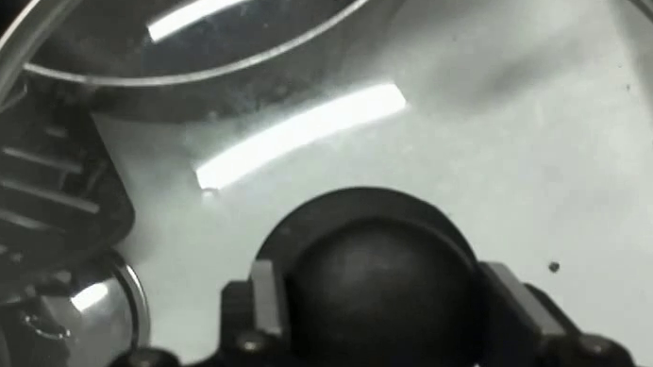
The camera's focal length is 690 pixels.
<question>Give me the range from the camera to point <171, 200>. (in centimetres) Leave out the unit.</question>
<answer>35.9</answer>
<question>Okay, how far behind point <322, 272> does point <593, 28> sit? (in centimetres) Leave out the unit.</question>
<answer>20.9</answer>
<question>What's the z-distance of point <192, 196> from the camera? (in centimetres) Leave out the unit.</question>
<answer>35.9</answer>
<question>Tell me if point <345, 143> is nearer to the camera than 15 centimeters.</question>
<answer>Nope</answer>
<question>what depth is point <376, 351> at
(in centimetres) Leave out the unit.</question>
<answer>16.0</answer>
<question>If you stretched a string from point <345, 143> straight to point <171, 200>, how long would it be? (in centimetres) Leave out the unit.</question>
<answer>9.6</answer>
